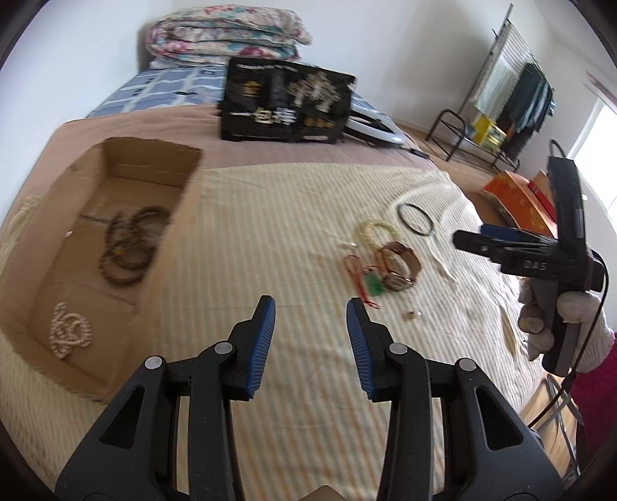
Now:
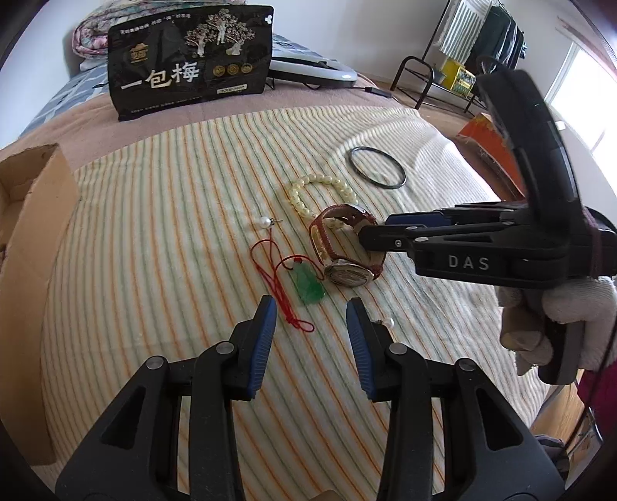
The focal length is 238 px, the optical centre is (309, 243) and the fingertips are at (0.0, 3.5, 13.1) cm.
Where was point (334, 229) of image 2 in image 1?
[389, 256]
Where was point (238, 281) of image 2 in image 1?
[337, 276]
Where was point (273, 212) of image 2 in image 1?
[354, 239]
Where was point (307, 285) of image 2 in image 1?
[375, 284]
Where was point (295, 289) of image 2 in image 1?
[368, 286]
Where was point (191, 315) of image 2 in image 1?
[309, 291]
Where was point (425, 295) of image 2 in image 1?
[438, 304]
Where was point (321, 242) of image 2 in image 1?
[382, 261]
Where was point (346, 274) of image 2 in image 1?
[394, 282]
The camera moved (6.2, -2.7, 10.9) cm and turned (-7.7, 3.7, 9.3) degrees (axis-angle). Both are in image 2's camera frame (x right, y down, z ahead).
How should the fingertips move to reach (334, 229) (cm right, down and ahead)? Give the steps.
Match in image 1: (389, 256)
Lens distortion: too large to triangulate
Depth by eye ≈ 18.9 cm
Right of the camera = (x - centre x) * depth / focal length = (334 - 309) * 18.9 / 238 = 2.0 cm
Down from the camera = (y - centre y) * depth / focal length = (229 - 243) * 18.9 / 238 = -1.1 cm
From the fingertips = (right, down, depth) - fingertips = (2.0, -1.1, 18.9) - (0.0, 3.5, 13.1) = (2.0, -4.6, 5.8) cm
Between the fingers? no
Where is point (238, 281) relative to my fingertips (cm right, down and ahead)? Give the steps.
Match in image 1: (337, 276)
Lens distortion: small
With the camera's turn undone = (337, 276) rotated by (7.7, -3.7, -9.3) degrees = (324, 240)
Parallax in x = 324 - 238 = 86 px
Pixels from centre = 324 - 309 = 15 px
Depth = (focal length * move right - pixels from centre * move ahead) / parallax = (238 * 6.2 - 15 * 10.9) / 86 = (1475.6 - 163.5) / 86 = 1312.1 / 86 = 15.3 cm
Right of the camera ≈ -4.7 cm
Down from the camera ≈ 2.6 cm
From the fingertips = (right, down, depth) - fingertips = (-4.7, 2.6, 15.3) - (0.0, 3.5, 13.1) = (-4.7, -0.9, 2.2) cm
Between the fingers? no
